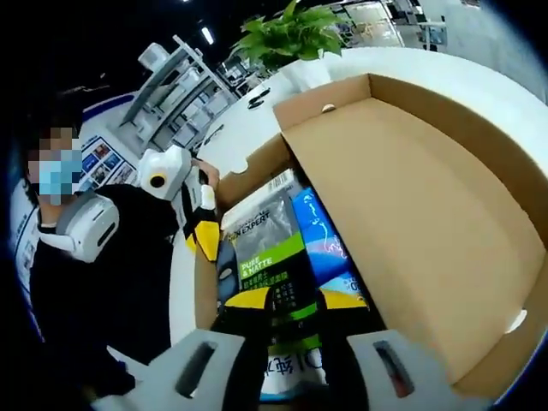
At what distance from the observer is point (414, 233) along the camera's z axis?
8.5 centimetres

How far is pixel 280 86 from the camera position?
0.801 metres

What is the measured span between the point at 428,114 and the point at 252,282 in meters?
0.248

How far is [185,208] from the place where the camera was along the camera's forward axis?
0.229 meters

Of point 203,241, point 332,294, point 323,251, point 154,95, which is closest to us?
point 332,294

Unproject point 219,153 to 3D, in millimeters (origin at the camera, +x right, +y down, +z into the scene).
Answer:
(-268, -224, 665)

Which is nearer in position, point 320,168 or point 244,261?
point 320,168

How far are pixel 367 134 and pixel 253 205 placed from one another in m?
0.153

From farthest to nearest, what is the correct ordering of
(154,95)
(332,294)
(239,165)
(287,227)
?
(154,95), (239,165), (287,227), (332,294)

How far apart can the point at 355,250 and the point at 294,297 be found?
6.2 centimetres

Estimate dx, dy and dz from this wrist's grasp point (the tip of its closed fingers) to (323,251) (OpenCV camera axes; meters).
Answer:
(0.018, -0.022, 0.013)

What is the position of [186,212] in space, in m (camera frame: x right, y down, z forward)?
(-0.141, 0.004, 0.227)

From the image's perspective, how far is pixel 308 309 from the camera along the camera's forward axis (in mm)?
113

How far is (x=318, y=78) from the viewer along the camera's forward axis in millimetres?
472

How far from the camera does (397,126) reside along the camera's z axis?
0.148 m

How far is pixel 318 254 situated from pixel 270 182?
0.384 feet

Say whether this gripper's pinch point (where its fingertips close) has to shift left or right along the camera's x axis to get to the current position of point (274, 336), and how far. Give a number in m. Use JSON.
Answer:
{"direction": "left", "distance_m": 0.021}

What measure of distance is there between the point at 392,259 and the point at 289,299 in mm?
81

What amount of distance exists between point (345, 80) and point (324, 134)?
10.4 cm

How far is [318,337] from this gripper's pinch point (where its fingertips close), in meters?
0.044

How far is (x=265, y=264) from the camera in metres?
0.158

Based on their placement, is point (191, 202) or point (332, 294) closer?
point (332, 294)

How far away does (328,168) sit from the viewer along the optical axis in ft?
0.477

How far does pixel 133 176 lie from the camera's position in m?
1.568

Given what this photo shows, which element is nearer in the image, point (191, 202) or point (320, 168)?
point (320, 168)

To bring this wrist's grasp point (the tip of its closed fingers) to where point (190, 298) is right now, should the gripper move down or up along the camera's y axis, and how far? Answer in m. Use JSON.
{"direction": "down", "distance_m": 0.125}

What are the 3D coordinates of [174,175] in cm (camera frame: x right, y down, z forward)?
(-16.0, -4.8, 21.8)
